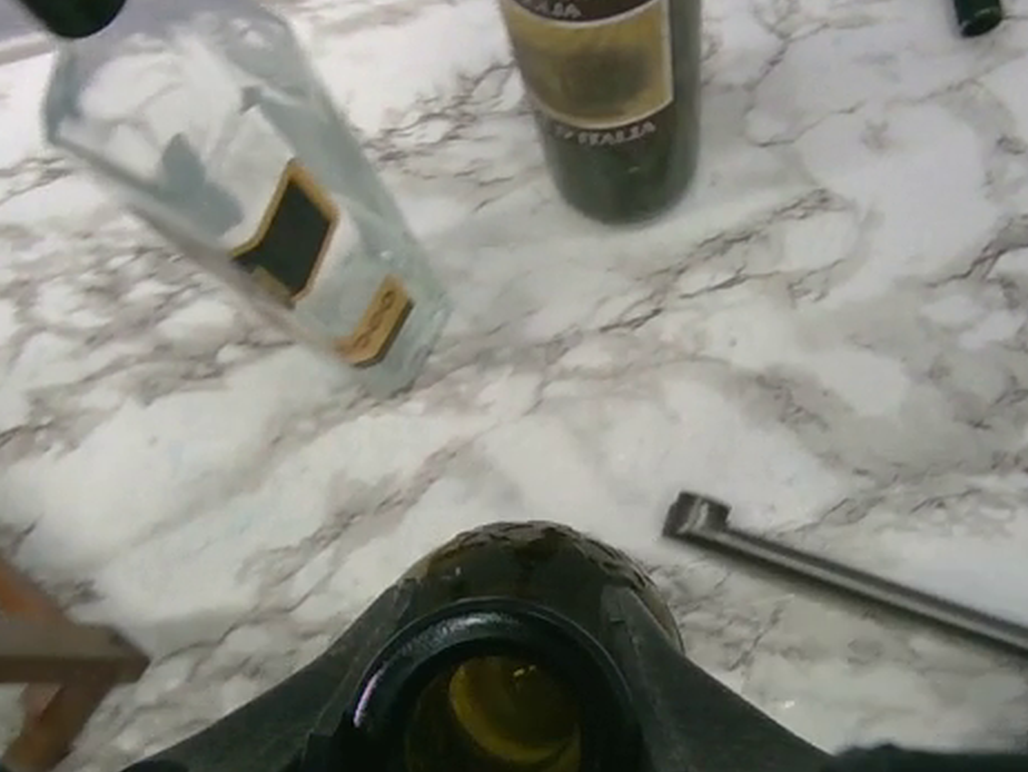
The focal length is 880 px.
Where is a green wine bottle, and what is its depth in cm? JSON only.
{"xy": [601, 25], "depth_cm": 28.9}
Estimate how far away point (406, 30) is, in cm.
47.3
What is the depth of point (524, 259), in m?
0.433
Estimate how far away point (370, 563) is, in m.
0.414
